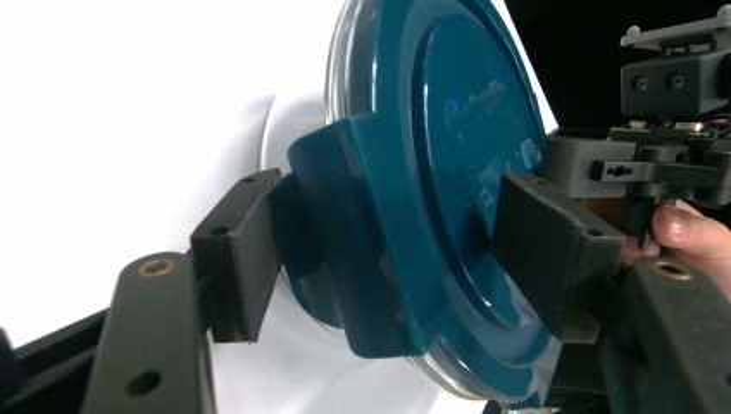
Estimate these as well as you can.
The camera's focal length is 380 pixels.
Query: Quick one: the point at (409, 76) or the point at (288, 118), which is farther out from the camera? Reply in plain English.
Result: The farther one is the point at (288, 118).
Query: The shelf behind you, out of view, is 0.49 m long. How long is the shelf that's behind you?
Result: 0.49 m
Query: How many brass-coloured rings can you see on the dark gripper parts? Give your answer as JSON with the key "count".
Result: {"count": 2}
Query: Estimate, in the real 3D scene, the distance from the point at (245, 242) to the lid at (431, 173). Reply in plain English.
Result: About 1.8 inches apart.
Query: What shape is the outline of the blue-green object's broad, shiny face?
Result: Round
Query: Which sits further from the lens, the point at (485, 213) or the point at (200, 250)? Reply in plain English.
Result: I think the point at (485, 213).
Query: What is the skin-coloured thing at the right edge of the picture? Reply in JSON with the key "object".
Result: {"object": "human hand"}
Query: Say which is nearer to the lens: the lid at (431, 173) or the point at (197, 28). Reply in plain English.
Result: Pretty sure it's the lid at (431, 173).
